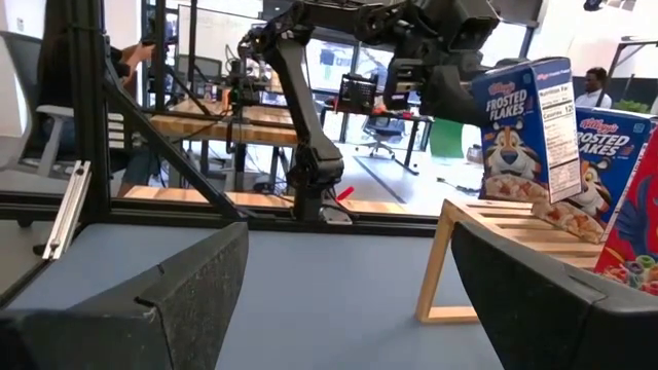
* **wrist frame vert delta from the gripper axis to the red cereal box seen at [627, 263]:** down 3.1 inches
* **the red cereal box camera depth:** 9.0 inches
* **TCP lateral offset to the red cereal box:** right 7.8 inches
